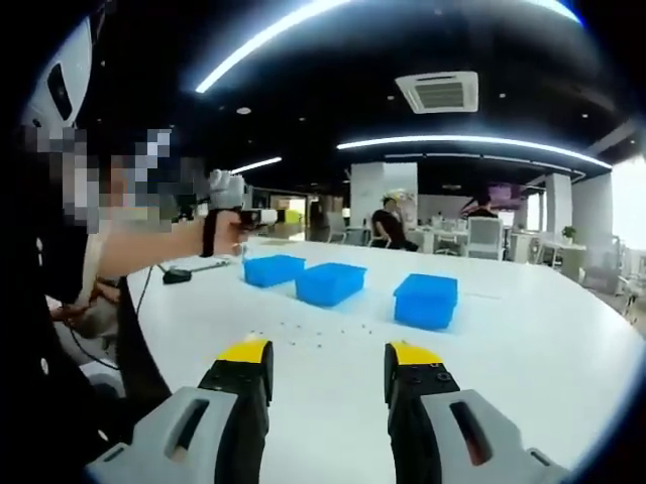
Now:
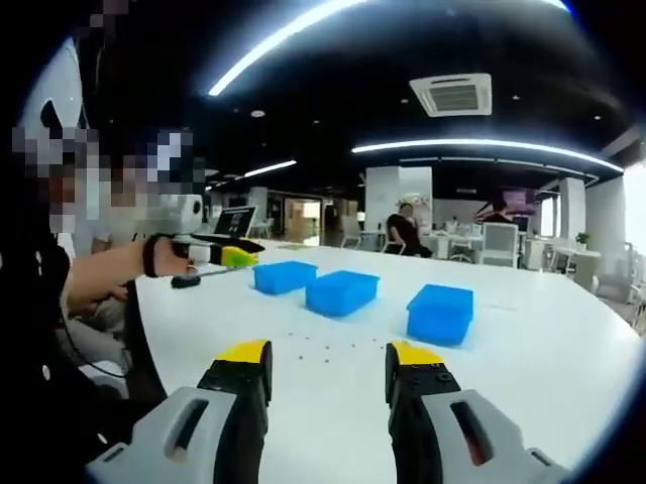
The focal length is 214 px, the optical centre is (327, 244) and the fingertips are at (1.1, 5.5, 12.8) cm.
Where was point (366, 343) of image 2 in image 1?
[356, 330]
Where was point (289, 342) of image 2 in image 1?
[281, 331]
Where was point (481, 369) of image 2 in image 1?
[468, 354]
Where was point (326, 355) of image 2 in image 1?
[318, 341]
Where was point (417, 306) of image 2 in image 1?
[403, 293]
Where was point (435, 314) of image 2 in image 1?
[421, 301]
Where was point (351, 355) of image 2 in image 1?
[342, 342]
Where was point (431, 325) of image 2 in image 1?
[417, 311]
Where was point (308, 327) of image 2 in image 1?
[299, 316]
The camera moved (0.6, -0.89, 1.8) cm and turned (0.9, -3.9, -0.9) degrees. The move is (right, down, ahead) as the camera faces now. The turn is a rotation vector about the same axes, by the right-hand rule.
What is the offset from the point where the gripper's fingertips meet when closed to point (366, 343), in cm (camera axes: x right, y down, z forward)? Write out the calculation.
In image 1: (356, 330)
Lens distortion: small
Corrected for the turn = (356, 330) rotated by (-0.9, 3.9, 0.9) degrees = (370, 336)
Parallax in y = 336 - 343 = -7 px, too small to triangulate
Estimated depth: about 32.4 cm
Right of the camera: about 6.6 cm
Down from the camera: about 16.4 cm
Offset = (right, down, depth) - fingertips = (6.6, 16.4, 32.4) - (1.1, 5.5, 12.8) = (5.5, 10.9, 19.6) cm
If I closed now, would that point be between the fingertips? no
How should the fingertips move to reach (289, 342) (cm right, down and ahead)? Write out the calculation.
In image 1: (281, 331)
Lens distortion: too large to triangulate
Estimated depth: about 31.7 cm
Right of the camera: about -6.1 cm
Down from the camera: about 15.8 cm
Offset = (right, down, depth) - fingertips = (-6.1, 15.8, 31.7) - (1.1, 5.5, 12.8) = (-7.2, 10.3, 18.9) cm
If I closed now, would that point be between the fingertips? no
